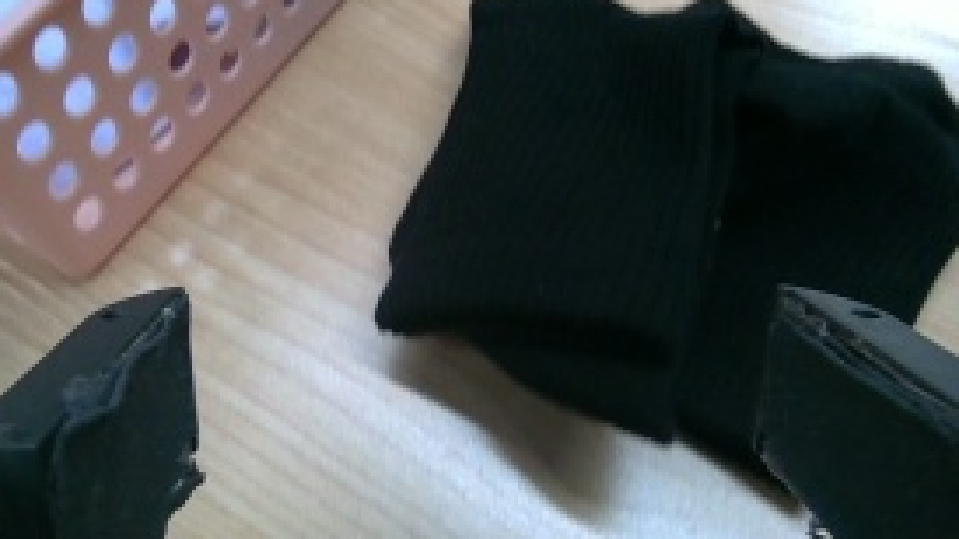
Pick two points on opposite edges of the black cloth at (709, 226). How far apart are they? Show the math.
True size ≈ 12.9 cm
Edges: (442, 134), (922, 299)
Apparent size = √((922 − 442)² + (299 − 134)²) = 508 px
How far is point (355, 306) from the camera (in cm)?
20.8
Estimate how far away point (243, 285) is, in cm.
21.3
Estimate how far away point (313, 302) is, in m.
0.209
